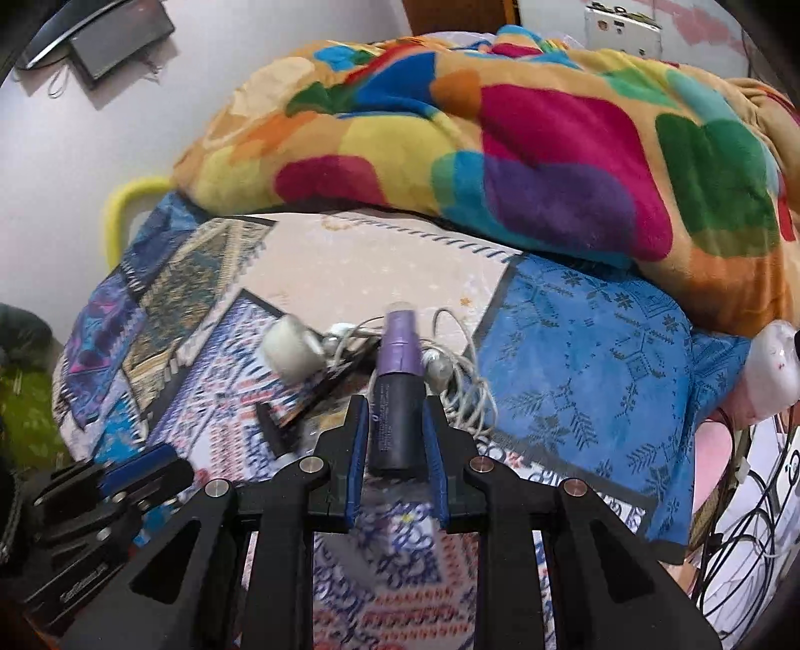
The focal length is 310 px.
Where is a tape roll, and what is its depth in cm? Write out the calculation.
Position in the image: (293, 353)
Opposite edges: (276, 322), (309, 377)
Size in the image = sqrt((309 - 276)^2 + (377 - 322)^2) = 64 px
Real size: about 3.6 cm
Distance = focal length * real size / size in the image = 310 * 3.6 / 64 = 17.4 cm
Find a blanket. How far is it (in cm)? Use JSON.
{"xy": [618, 159], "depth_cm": 15.4}
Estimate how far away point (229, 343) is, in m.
0.225
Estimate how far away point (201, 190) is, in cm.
40.8
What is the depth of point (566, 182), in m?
0.176
